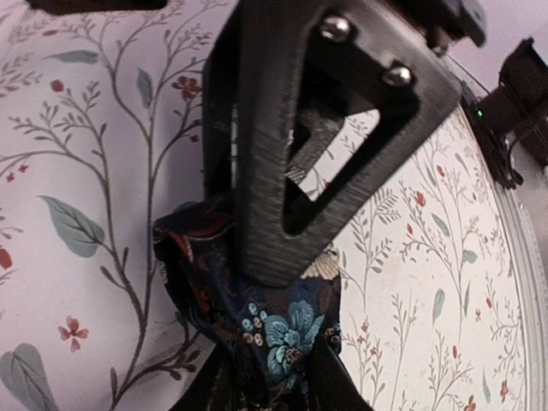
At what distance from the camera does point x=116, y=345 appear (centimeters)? 8.1 cm
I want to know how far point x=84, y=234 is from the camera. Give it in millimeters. 91 mm
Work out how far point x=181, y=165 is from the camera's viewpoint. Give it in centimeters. 12.1 cm
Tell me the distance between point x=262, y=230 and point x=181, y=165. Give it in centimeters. 6.9 cm
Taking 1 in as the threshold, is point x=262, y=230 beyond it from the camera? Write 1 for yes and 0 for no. 1
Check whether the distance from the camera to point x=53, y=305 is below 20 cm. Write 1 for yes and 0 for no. 1
